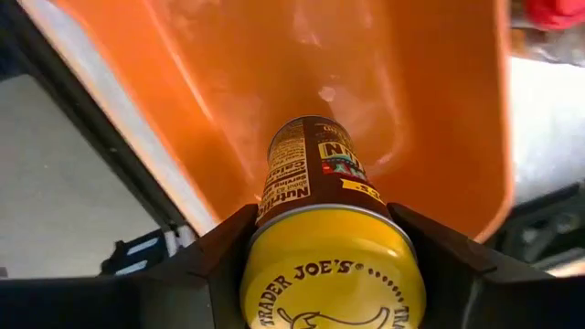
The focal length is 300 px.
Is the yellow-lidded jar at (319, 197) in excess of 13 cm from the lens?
No.

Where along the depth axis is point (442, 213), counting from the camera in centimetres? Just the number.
17.6

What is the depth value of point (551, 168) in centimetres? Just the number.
23.7

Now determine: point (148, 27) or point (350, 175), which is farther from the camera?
point (148, 27)

